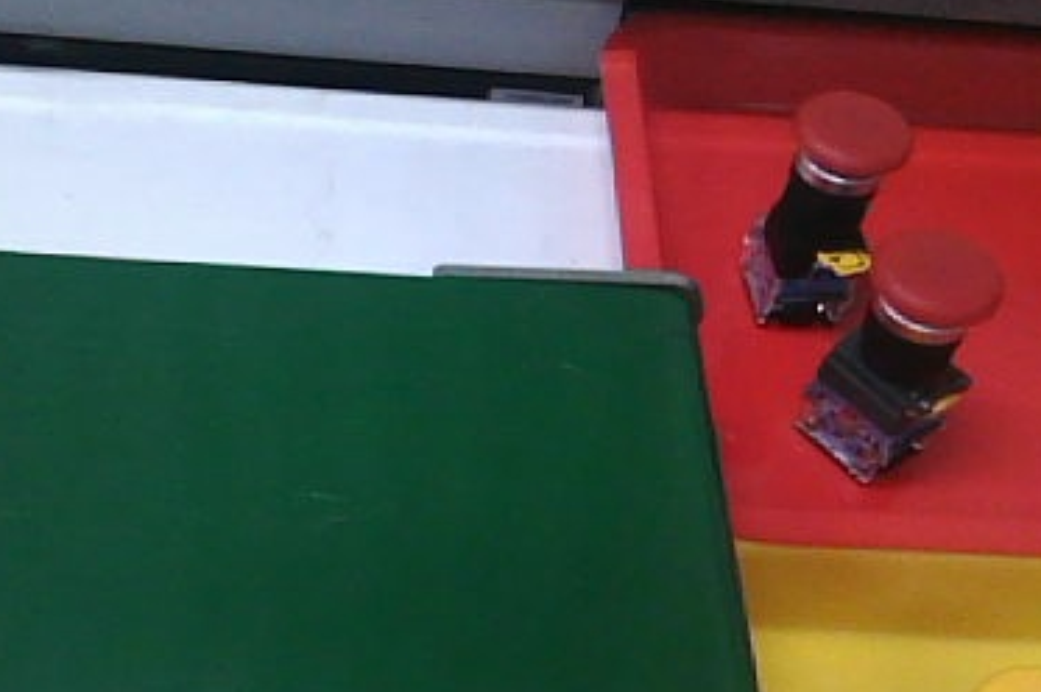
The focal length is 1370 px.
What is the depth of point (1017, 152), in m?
0.563
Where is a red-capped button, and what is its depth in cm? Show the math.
Position in the image: (852, 135)
Edge pixels: (796, 135), (911, 135)
Apparent size = 911 − 796 = 115 px
Real size ≈ 3.6 cm
Depth = focal length × real size ÷ apparent size = 1370 × 3.6 ÷ 115 = 42.9 cm
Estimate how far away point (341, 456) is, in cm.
36.1
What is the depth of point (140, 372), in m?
0.372
